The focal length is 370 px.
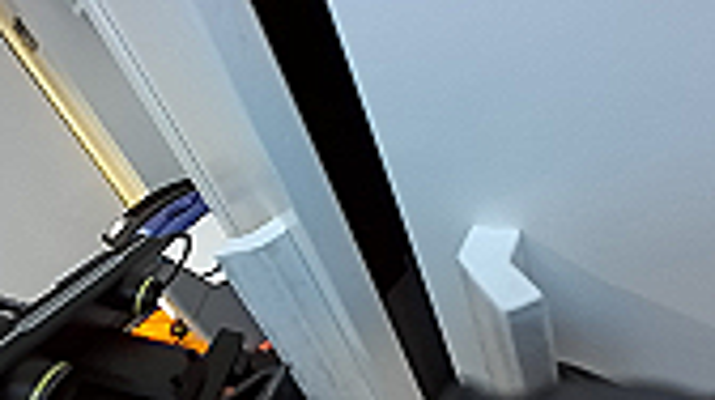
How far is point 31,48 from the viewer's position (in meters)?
1.559

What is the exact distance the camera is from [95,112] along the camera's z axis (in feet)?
5.004

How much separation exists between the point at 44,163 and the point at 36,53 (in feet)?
1.558

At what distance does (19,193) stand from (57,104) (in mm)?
432

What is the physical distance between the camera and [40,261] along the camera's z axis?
172.2 centimetres

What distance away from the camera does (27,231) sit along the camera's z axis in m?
1.681

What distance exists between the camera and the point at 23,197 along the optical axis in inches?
65.16

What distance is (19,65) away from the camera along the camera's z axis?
157.7 cm

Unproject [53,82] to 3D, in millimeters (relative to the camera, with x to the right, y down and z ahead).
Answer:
(-1265, -515, 1590)

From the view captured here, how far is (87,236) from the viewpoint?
1821mm

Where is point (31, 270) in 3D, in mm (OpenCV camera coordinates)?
(-1459, 312, 1709)

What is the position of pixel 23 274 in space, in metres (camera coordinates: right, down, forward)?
(-1.483, 0.328, 1.691)

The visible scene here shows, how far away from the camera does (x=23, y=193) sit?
5.423 ft

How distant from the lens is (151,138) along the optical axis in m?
1.681
